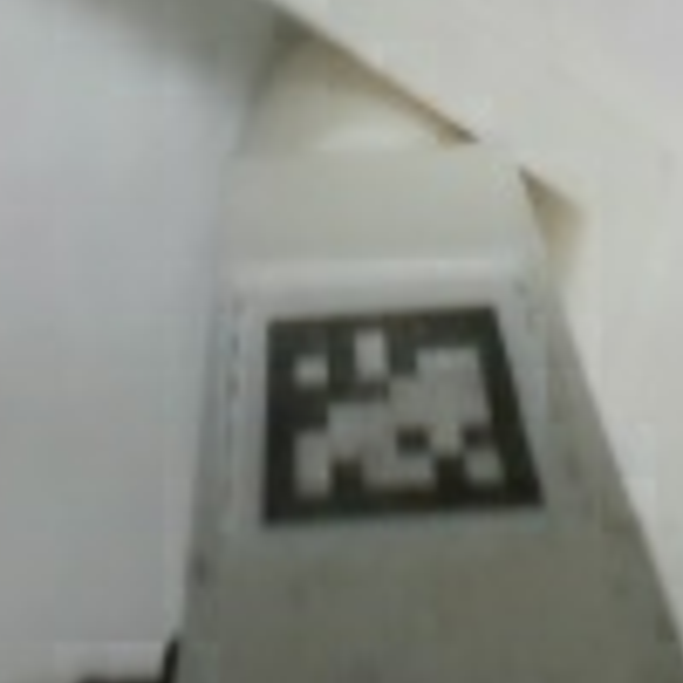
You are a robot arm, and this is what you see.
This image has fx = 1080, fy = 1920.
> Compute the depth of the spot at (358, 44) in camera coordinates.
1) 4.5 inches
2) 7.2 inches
1
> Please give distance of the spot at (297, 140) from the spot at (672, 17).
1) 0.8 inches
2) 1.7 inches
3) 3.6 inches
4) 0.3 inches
2
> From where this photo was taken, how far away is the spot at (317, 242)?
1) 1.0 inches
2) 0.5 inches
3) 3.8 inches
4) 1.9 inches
3
